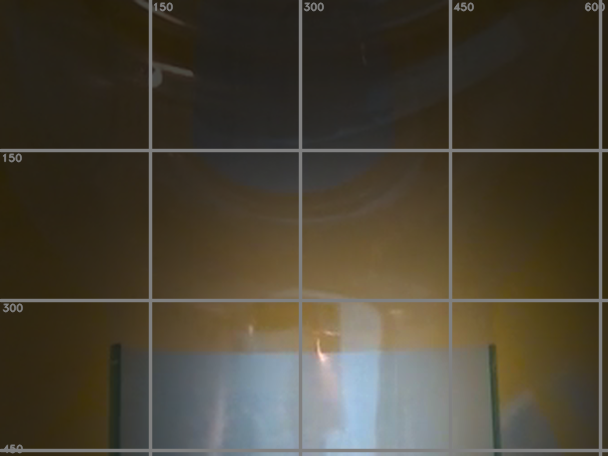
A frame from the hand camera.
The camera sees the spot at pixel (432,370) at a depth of five inches.
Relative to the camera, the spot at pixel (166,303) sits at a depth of six inches.
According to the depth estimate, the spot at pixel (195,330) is six inches from the camera.
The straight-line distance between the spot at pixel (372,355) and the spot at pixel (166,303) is two inches.
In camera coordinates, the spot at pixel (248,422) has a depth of five inches.
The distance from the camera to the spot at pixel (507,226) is five inches.
